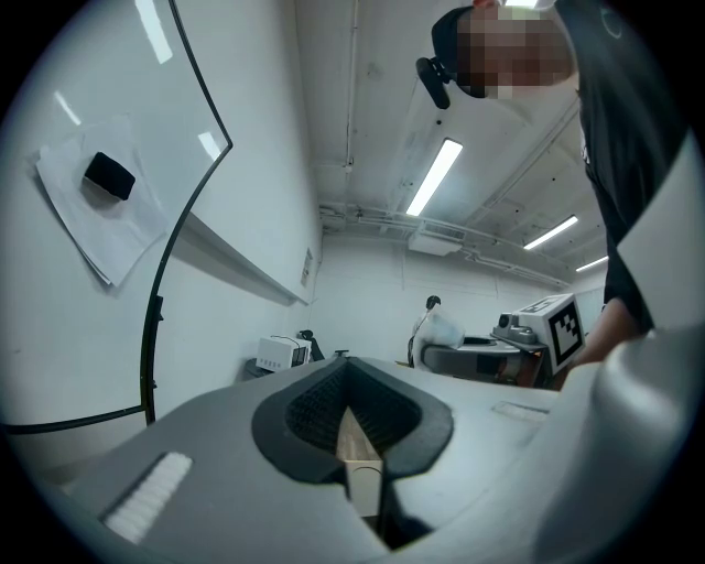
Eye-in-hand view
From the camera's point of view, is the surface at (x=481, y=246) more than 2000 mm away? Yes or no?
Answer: yes
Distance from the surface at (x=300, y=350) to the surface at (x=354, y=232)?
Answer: Roughly 276.8 cm in a straight line.
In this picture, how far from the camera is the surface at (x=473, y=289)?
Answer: The camera is 336.4 cm from the surface at (x=473, y=289).
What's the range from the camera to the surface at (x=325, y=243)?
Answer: Around 338.4 cm.
